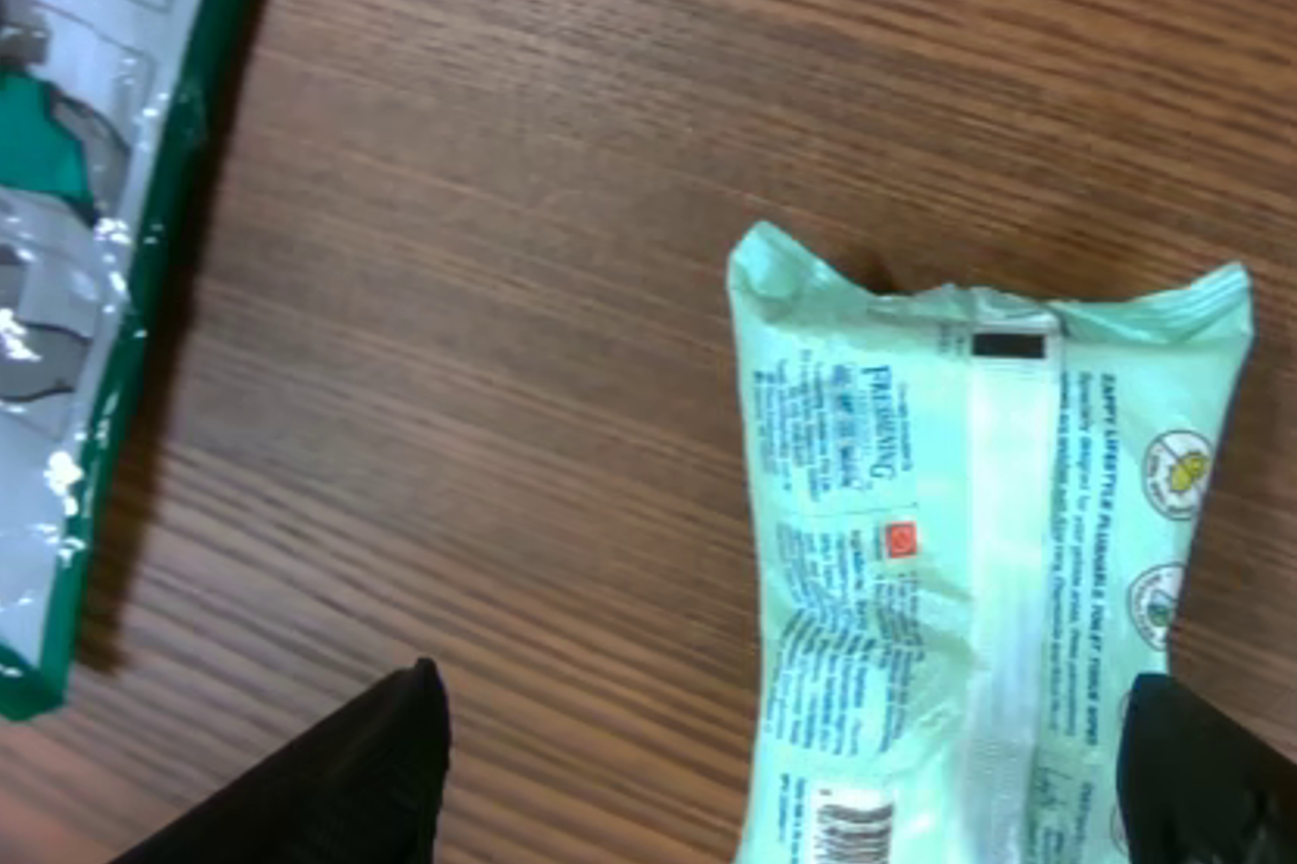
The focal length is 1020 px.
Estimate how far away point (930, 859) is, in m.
0.155
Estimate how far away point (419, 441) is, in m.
0.210
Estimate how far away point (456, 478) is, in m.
0.209
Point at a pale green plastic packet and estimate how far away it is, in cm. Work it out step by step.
Location: (983, 425)
Endpoints: (760, 569), (1178, 575)
Span in the image = √((1178 - 760)² + (575 - 569)²) = 418 px
Actual span ≈ 6.4 cm
Distance = focal length · actual span / span in the image = 1020 · 6.4 / 418 = 15.6 cm
